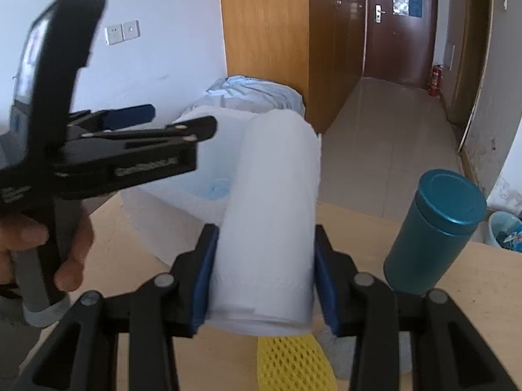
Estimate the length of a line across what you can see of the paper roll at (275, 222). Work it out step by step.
Actual size: about 3.7 cm
Edges: (223, 220), (314, 225)
Apparent size = sqrt((314 - 223)^2 + (225 - 220)^2) = 91 px
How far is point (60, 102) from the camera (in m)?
0.088
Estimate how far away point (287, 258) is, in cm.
8.7
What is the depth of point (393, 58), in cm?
315.5
